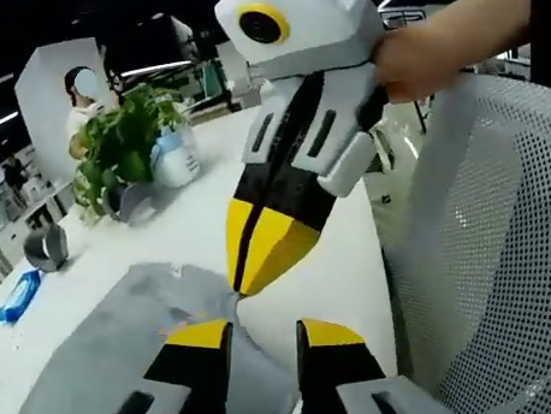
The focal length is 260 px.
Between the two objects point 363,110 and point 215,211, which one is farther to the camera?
point 215,211

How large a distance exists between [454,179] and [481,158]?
3.4cm

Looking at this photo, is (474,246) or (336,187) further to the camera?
(474,246)

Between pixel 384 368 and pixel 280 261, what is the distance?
130 millimetres

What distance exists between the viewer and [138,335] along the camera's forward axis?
23.9 centimetres

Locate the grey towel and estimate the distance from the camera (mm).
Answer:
(102, 370), 196 mm

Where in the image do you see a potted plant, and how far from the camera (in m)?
(120, 148), 0.518 m

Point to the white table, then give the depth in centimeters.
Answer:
(319, 261), 27.8 centimeters

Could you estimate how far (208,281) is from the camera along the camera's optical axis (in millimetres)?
295

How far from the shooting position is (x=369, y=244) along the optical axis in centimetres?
27.6

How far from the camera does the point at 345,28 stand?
89 millimetres

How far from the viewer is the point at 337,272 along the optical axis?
25.7cm

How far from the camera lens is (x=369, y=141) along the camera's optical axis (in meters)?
0.110

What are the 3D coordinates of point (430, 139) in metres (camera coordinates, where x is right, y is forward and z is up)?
(0.143, 0.198, 0.063)

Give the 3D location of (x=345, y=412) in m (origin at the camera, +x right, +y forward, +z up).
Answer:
(0.018, 0.047, -0.052)

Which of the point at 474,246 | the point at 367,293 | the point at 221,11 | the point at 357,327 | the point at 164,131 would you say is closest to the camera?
the point at 221,11

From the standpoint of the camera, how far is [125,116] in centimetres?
51.8

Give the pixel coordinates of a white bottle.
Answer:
[177, 164]

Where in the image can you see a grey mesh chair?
[537,274]

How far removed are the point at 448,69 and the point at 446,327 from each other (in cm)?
18.4

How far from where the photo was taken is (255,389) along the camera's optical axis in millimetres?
166

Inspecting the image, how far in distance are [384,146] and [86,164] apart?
1.053m
